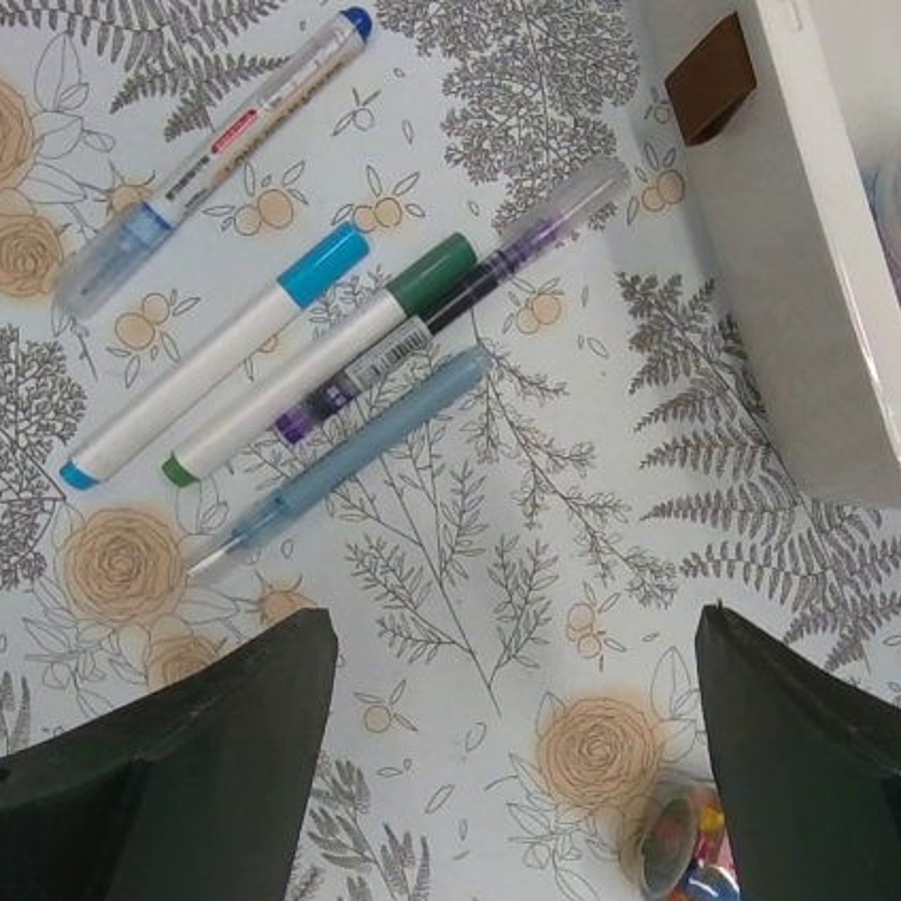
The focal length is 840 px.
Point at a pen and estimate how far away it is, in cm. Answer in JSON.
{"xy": [304, 281], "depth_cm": 26.6}
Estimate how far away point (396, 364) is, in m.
0.273
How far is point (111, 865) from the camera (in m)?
0.071
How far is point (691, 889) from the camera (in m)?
0.248
